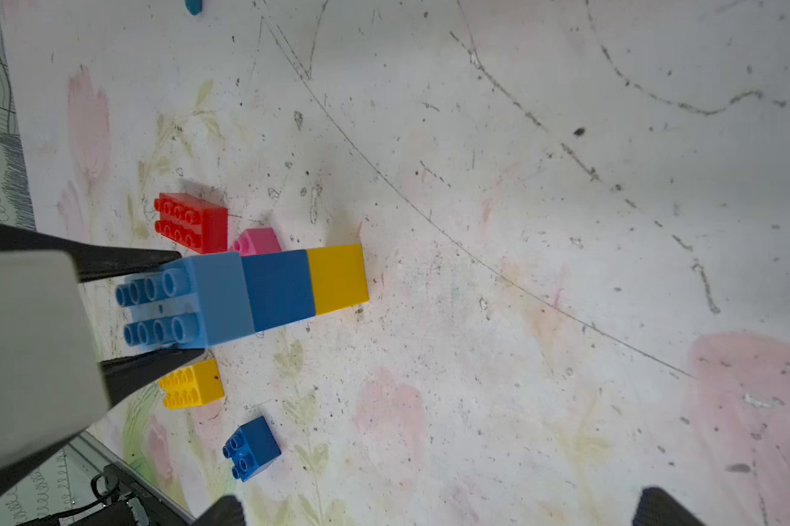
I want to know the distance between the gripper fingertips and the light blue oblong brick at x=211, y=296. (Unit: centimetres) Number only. 11.2
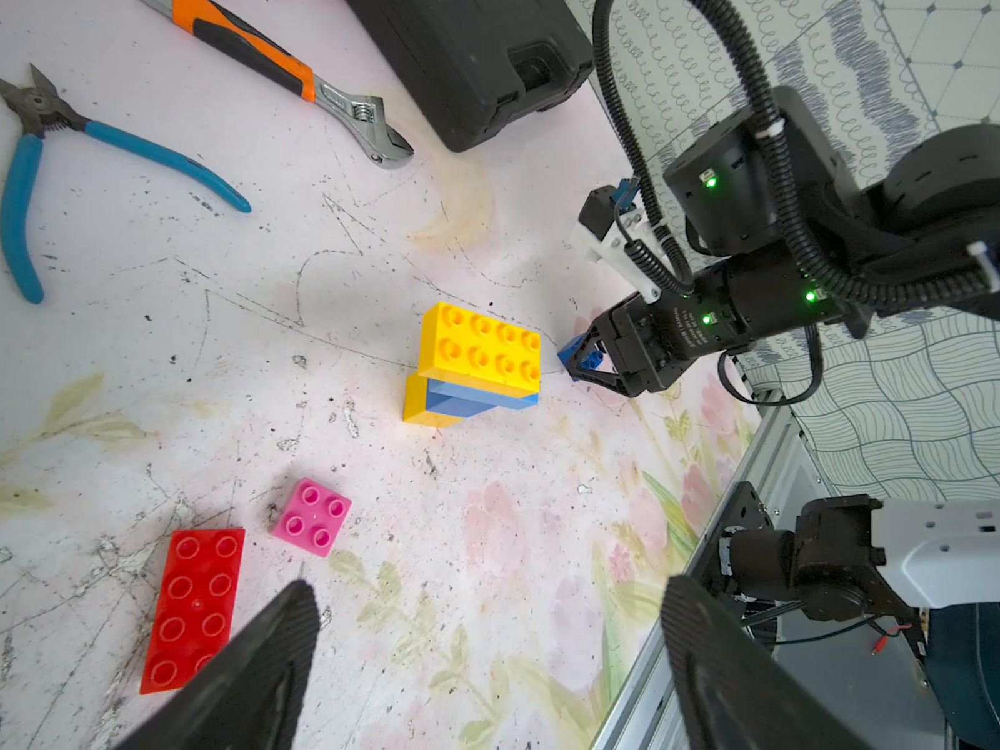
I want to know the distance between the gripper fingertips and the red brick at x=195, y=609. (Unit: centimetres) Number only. 18.5
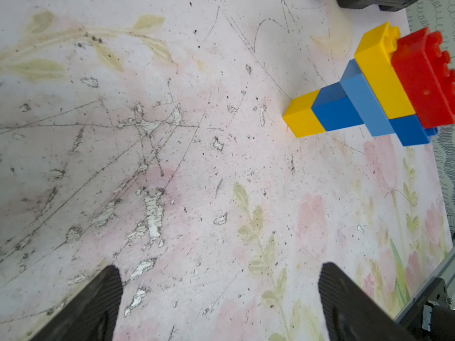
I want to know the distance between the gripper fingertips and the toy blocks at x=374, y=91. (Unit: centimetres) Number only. 18.3
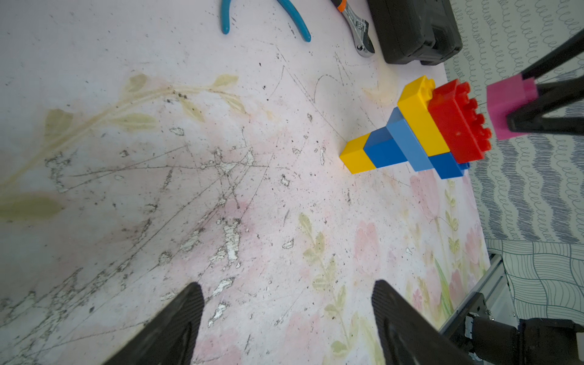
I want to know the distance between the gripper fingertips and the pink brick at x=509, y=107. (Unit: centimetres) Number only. 19.3
